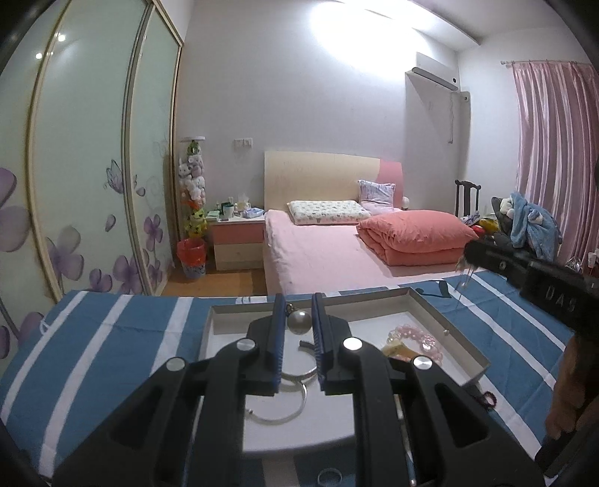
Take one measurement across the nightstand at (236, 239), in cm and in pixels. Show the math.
Physical span: about 45.7 cm
Edges: (236, 216), (238, 269)
Span in the image = sqrt((238 - 236)^2 + (269 - 216)^2) = 53 px
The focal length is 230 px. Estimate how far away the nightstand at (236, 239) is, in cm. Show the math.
Distance from the camera = focal length * physical span / span in the image = 230 * 45.7 / 53 = 198.3 cm
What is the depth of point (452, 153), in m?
2.358
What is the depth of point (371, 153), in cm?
217.5
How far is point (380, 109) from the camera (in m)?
2.028
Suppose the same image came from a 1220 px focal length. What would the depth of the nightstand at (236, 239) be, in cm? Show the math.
Distance from the camera = focal length * physical span / span in the image = 1220 * 45.7 / 53 = 1052.0 cm
